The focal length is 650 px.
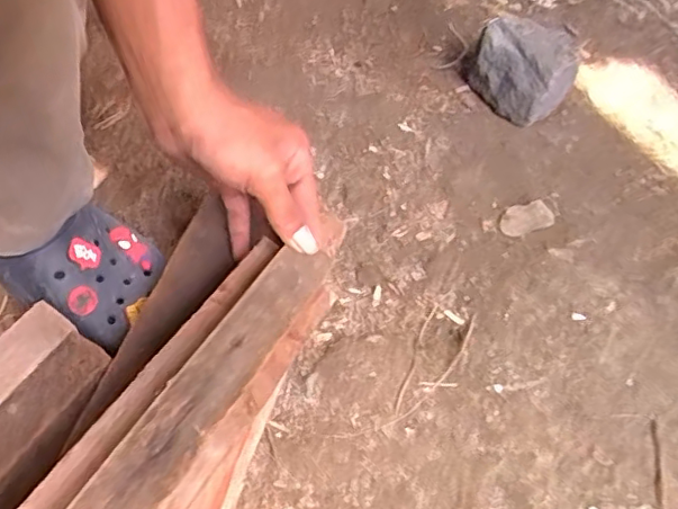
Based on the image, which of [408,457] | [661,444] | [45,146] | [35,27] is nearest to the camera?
[35,27]

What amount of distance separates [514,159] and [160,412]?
0.477 meters

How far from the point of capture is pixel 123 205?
22.29 inches

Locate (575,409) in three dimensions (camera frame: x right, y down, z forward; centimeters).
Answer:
(17.3, 11.6, 52.7)

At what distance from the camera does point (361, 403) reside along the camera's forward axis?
19.24 inches

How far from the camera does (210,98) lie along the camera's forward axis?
0.371 meters

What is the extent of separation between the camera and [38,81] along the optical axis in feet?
0.937

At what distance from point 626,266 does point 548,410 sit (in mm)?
167

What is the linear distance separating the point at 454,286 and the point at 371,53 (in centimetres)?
30.5

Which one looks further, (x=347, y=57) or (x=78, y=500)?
(x=347, y=57)

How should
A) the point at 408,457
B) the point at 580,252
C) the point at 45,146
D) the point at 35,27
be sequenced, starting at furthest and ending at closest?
the point at 580,252
the point at 408,457
the point at 45,146
the point at 35,27

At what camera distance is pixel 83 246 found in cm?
45.9

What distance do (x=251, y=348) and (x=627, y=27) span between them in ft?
2.258

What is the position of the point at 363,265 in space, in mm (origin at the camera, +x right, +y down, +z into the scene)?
(19, 9, 577)

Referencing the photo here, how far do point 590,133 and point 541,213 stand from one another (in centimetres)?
13.1

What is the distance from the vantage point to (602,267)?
1.980ft

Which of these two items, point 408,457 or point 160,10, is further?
point 408,457

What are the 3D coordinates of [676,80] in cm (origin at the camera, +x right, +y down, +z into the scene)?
(37.2, -19.6, 80.1)

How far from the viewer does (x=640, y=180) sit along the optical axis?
690 millimetres

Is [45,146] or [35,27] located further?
[45,146]

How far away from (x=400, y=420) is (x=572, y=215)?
269 millimetres

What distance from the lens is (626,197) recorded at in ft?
2.211

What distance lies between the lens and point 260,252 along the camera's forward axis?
425 mm
